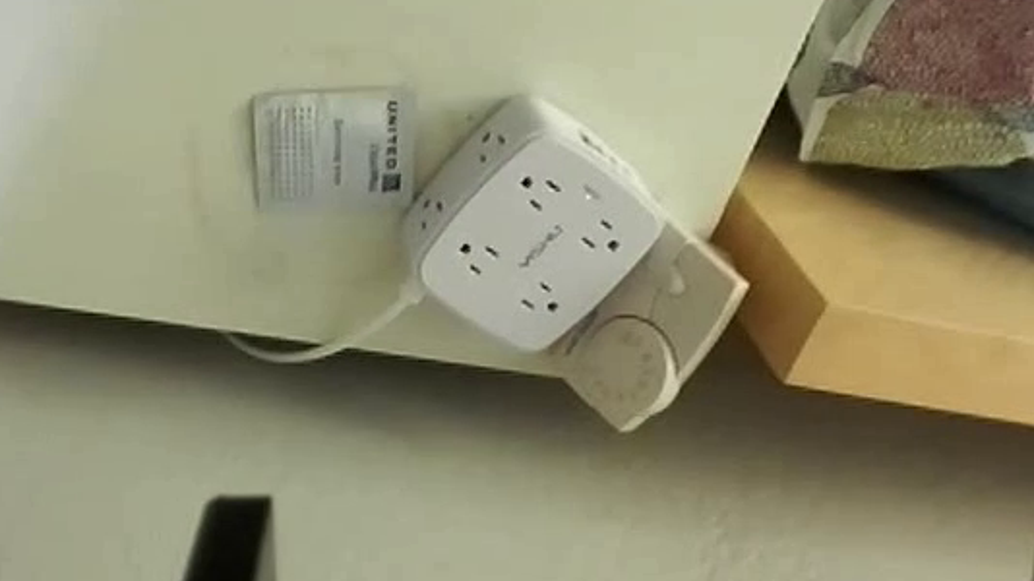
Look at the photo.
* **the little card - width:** 78 millimetres.
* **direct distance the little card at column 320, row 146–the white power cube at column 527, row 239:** 114 millimetres.
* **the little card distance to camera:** 696 millimetres.
